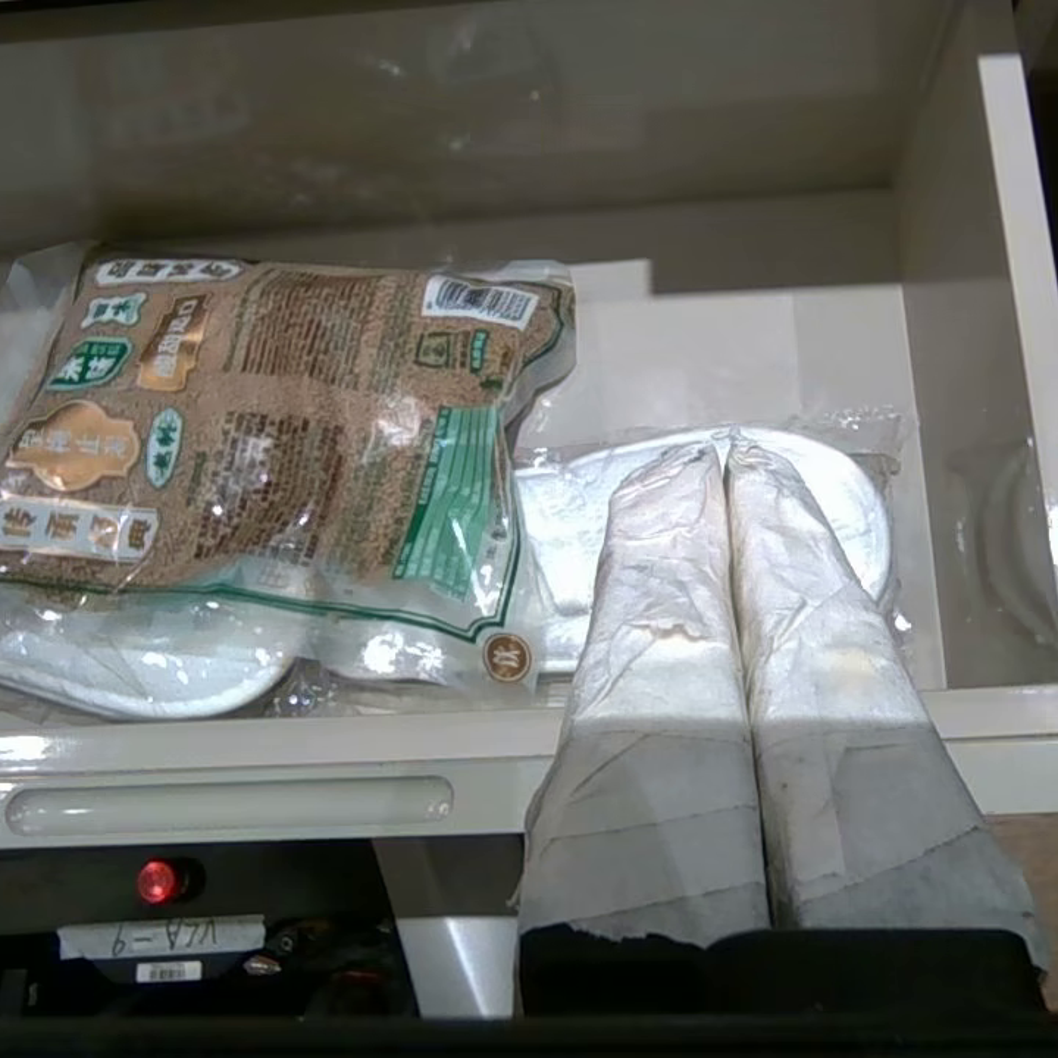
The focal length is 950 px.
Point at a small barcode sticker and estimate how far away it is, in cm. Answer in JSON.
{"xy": [454, 299], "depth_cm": 46.8}
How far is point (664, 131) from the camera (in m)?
0.448
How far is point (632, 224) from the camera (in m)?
0.518
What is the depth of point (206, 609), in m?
0.423
